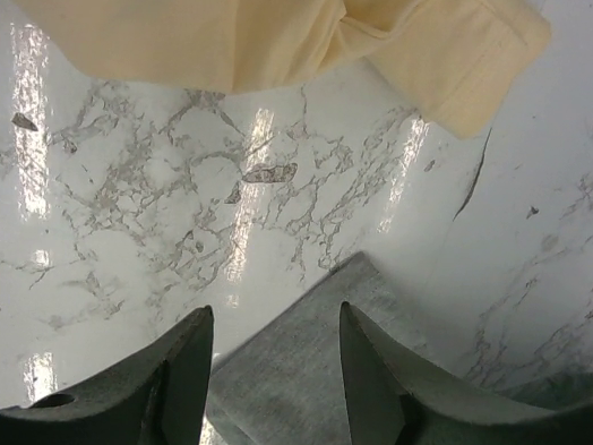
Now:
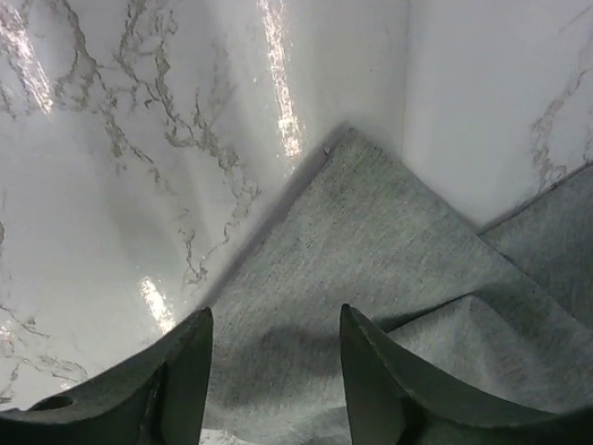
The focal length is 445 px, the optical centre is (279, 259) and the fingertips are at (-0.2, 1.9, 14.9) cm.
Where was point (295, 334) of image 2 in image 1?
[296, 405]
